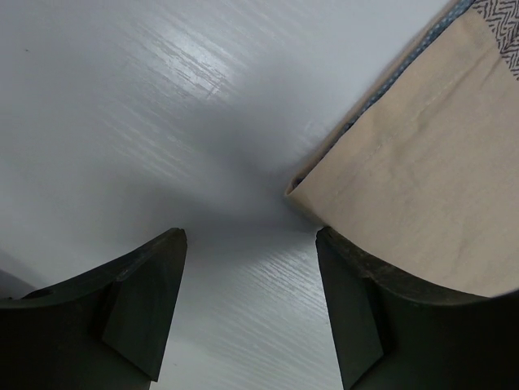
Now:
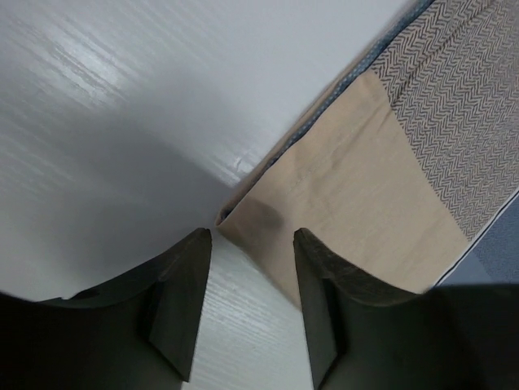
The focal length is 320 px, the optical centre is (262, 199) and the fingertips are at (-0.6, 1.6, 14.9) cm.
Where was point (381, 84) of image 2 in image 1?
[487, 26]
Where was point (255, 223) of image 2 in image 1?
[328, 194]
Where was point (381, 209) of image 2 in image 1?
[485, 180]
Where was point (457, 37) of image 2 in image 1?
out of view
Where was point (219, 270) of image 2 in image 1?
[289, 239]
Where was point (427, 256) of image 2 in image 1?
out of view
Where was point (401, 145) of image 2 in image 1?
[514, 101]
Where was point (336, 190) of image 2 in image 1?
[423, 157]
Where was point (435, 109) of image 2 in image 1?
out of view
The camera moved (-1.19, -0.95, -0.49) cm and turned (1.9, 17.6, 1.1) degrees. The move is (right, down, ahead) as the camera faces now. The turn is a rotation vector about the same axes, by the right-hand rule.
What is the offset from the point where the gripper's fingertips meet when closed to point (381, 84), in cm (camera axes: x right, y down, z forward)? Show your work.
In image 1: (487, 26)
Lens distortion: small
With the camera's turn undone = (487, 26) rotated by (-1.9, -17.6, -1.1) degrees = (358, 60)
Disparity in y = 60 - 84 = -24 px
Pixels from centre = 60 - 199 = -139 px
Depth = (focal length * move down - pixels from centre * move ahead) / disparity = (320 * (-0.95) - (-139) * (-0.49)) / (-24) = (-304 - 68.11) / (-24) = -372.11 / (-24) = 15.5 cm
Right of the camera = (x - centre x) * depth / focal length = (381 - 262) * 15.5 / 320 = 5.8 cm
Down from the camera = (y - centre y) * depth / focal length = (84 - 199) * 15.5 / 320 = -5.6 cm
Offset = (right, down, depth) - fingertips = (5.8, -5.6, 15.5) - (-0.6, 1.6, 14.9) = (6.4, -7.2, 0.6) cm
Would closing now pinch that exact spot? no
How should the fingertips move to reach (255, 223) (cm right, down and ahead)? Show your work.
In image 1: (328, 194)
Lens distortion: small
With the camera's turn undone = (328, 194) rotated by (-1.9, -17.6, -1.1) degrees = (229, 204)
Disparity in x = 229 - 255 = -26 px
Pixels from centre = 229 - 262 = -33 px
Depth = (focal length * move right - pixels from centre * move ahead) / disparity = (320 * (-1.19) - (-33) * (-0.49)) / (-26) = (-380.8 - 16.17) / (-26) = -396.97 / (-26) = 15.3 cm
Right of the camera = (x - centre x) * depth / focal length = (255 - 262) * 15.3 / 320 = -0.3 cm
Down from the camera = (y - centre y) * depth / focal length = (223 - 199) * 15.3 / 320 = 1.1 cm
Offset = (right, down, depth) - fingertips = (-0.3, 1.1, 15.3) - (-0.6, 1.6, 14.9) = (0.3, -0.5, 0.4) cm
Would closing now pinch that exact spot? maybe
